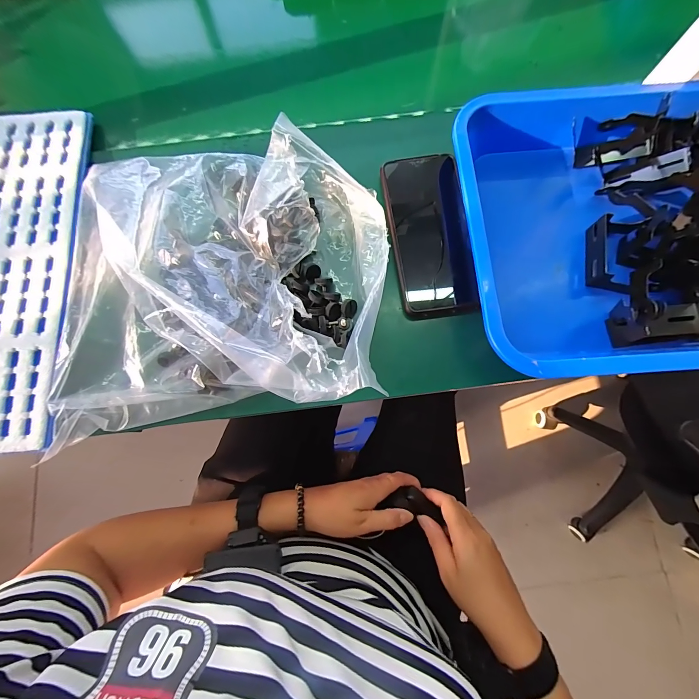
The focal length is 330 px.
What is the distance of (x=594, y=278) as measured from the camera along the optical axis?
0.295 m

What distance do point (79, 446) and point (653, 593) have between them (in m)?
1.823

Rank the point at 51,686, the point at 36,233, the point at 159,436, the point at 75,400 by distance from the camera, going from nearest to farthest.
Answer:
1. the point at 51,686
2. the point at 75,400
3. the point at 36,233
4. the point at 159,436

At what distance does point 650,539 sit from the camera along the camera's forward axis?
3.092 feet

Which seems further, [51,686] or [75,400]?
[75,400]

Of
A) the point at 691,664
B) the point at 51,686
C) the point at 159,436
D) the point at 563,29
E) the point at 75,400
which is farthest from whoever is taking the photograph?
the point at 159,436

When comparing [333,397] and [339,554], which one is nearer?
[333,397]

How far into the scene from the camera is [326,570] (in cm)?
34.3

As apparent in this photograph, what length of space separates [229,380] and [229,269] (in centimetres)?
8.8

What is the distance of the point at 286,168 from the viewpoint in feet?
0.911

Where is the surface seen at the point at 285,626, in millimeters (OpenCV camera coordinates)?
(-41, 178, 211)

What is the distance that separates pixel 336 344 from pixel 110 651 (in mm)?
237

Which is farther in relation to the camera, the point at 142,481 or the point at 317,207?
the point at 142,481

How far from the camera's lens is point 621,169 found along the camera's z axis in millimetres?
333

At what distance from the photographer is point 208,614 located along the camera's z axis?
0.210m

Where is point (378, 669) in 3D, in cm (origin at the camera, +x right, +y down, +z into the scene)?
(1.8, 20.2, 20.7)

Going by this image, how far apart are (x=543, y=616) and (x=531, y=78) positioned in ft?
4.296

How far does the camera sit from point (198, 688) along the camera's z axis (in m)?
0.179

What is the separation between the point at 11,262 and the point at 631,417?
964 millimetres

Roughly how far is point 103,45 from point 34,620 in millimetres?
914

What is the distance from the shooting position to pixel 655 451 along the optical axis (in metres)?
0.612

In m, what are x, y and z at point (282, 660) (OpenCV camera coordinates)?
(-0.040, 0.184, 0.195)

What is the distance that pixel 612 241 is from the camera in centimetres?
31.4
